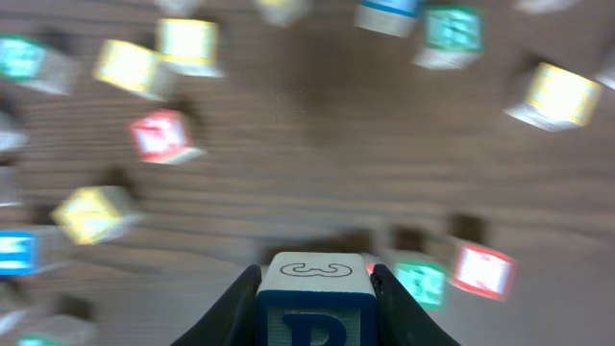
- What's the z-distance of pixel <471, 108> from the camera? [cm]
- About 23.7 cm
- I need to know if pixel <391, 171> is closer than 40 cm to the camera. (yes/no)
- Yes
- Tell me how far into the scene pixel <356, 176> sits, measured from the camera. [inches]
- About 9.4 in
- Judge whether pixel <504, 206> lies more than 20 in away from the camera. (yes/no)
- No
